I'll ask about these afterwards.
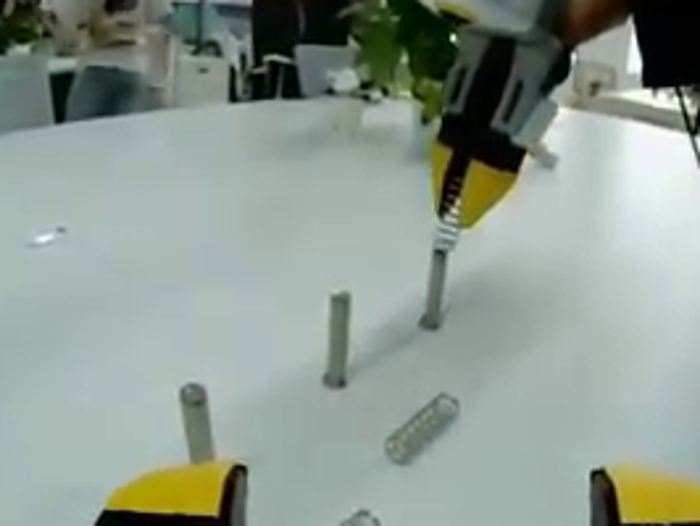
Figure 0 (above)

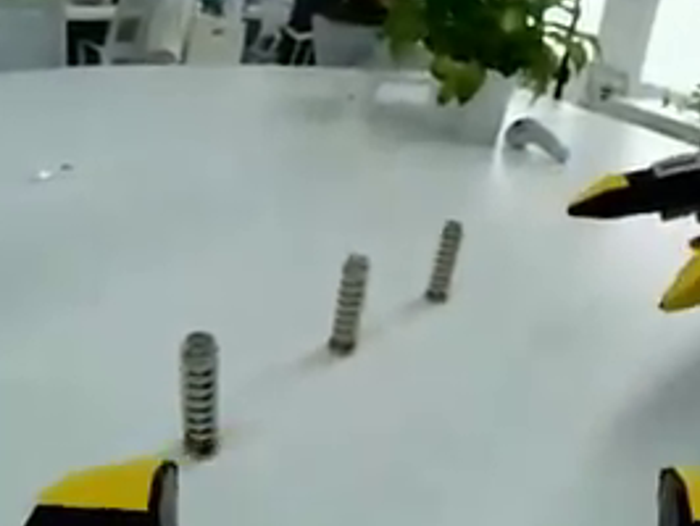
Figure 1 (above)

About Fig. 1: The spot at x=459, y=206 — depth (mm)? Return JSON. {"result_mm": 582}
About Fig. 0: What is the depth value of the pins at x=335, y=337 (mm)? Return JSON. {"result_mm": 313}
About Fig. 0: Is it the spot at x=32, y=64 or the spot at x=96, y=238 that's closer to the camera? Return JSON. {"result": "spot at x=96, y=238"}
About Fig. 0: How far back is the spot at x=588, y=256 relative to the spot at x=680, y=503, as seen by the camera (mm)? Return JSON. {"result_mm": 454}
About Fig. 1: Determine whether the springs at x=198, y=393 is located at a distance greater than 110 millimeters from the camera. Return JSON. {"result": true}
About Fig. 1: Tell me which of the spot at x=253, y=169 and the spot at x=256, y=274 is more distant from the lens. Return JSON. {"result": "spot at x=253, y=169"}
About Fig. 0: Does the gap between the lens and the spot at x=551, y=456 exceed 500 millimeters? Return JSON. {"result": false}
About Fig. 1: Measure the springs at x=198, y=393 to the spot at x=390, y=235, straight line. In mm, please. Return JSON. {"result_mm": 294}
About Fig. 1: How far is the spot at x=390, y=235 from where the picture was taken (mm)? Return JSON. {"result_mm": 482}
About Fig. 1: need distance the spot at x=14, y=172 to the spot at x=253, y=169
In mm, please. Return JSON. {"result_mm": 259}
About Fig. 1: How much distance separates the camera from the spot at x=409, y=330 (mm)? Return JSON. {"result_mm": 347}
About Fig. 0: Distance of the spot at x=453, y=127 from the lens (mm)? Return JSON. {"result_mm": 348}
